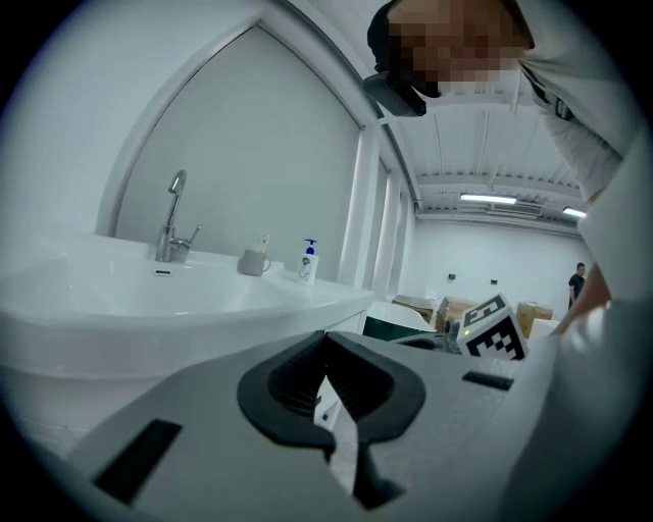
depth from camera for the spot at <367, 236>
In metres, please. About 1.607 m
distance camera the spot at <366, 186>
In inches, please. About 59.3 in
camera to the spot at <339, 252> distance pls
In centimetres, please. About 151.1 cm
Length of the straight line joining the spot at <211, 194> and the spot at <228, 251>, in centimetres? About 28.3 cm
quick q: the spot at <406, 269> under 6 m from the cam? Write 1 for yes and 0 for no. 1
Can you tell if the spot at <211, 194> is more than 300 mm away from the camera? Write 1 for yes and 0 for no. 1
